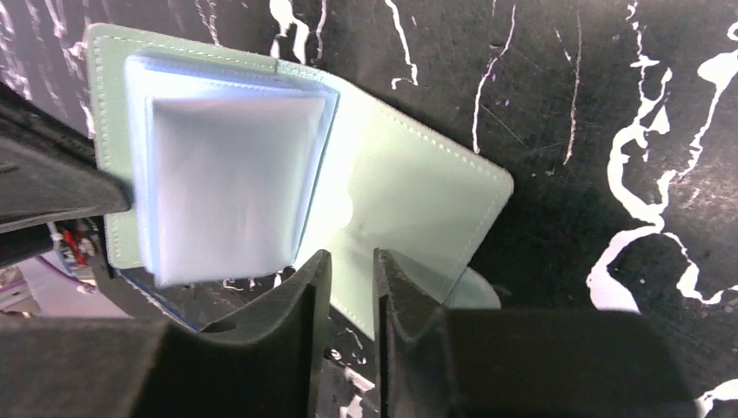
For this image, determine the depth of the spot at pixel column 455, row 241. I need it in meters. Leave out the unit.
0.140

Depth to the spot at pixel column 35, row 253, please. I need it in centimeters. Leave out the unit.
36.6

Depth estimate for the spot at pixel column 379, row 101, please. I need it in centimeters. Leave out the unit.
13.9

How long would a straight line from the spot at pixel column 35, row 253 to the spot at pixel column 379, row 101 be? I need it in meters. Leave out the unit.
0.411

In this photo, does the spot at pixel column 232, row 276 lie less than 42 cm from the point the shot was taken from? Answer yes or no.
Yes.

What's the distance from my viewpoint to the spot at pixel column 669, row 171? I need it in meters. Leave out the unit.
0.101

